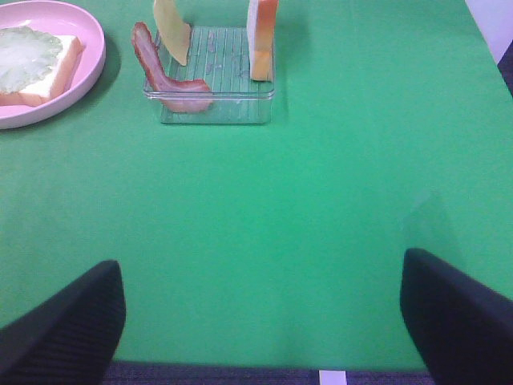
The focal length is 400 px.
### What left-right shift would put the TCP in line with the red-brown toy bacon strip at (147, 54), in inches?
Left 4.0in

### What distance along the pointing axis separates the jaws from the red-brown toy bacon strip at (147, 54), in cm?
32.1cm

